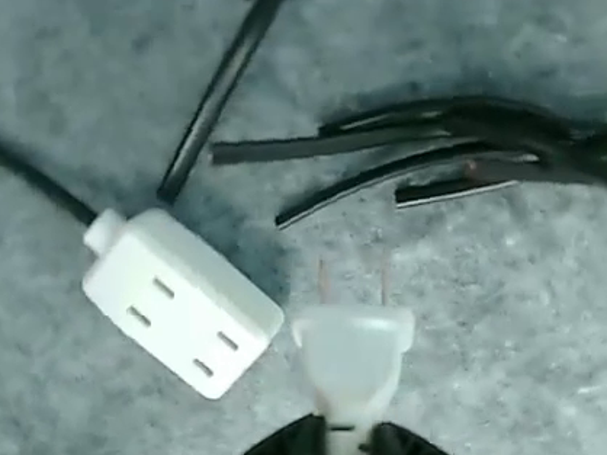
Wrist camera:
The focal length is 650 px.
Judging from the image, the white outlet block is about 0.06 meters long.
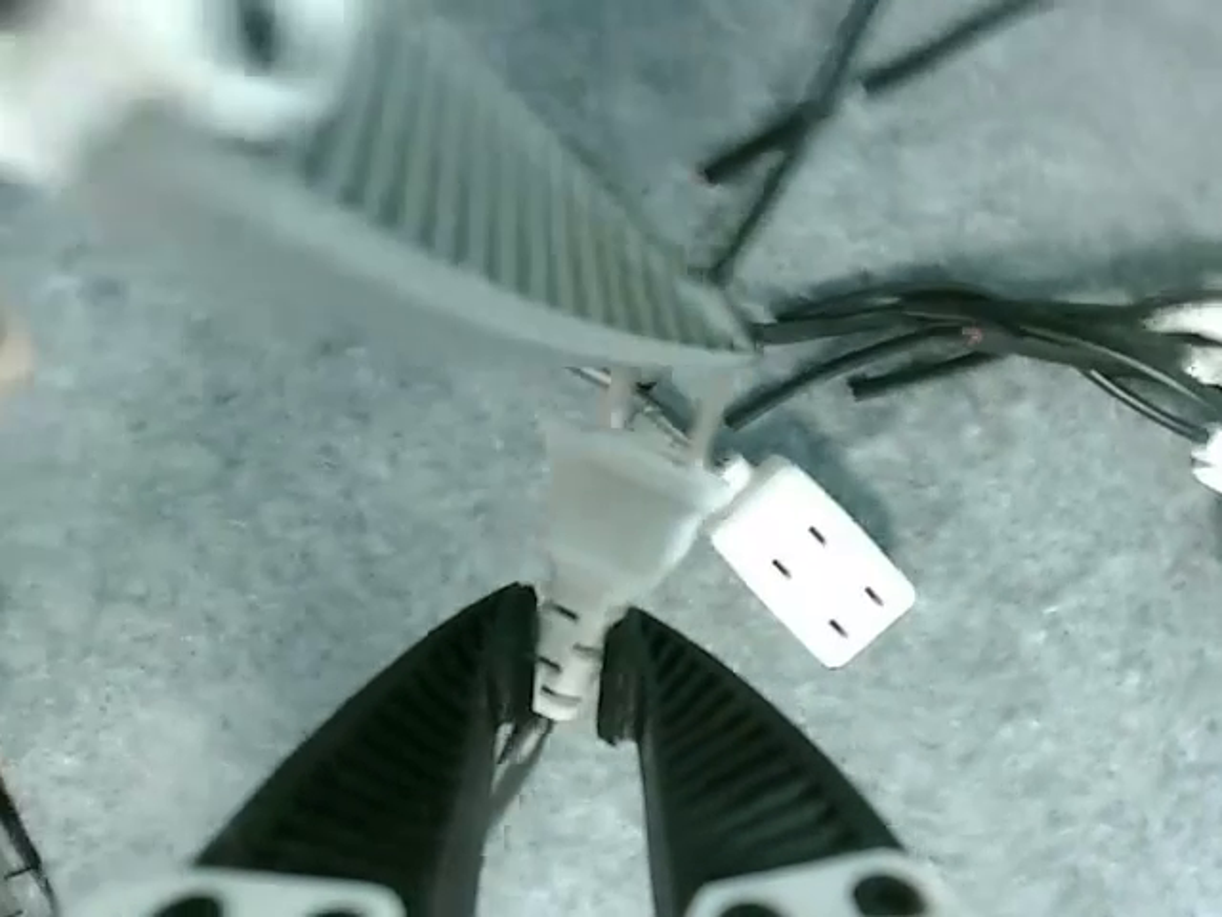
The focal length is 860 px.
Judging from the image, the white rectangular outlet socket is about 0.05 meters long.
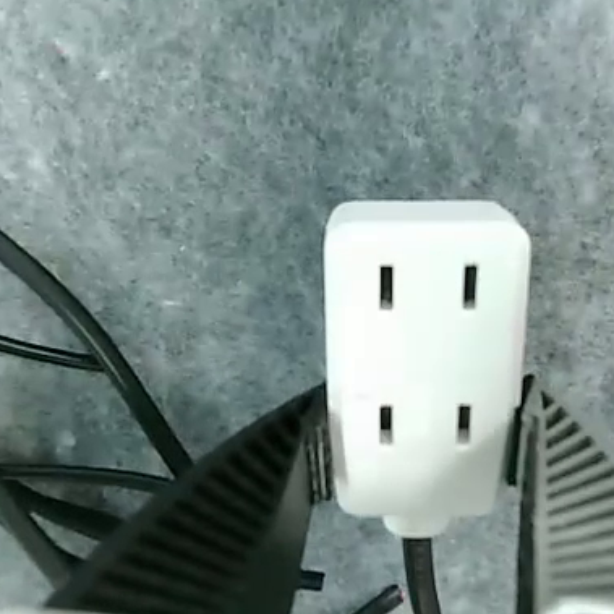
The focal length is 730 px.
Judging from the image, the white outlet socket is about 0.06 meters long.
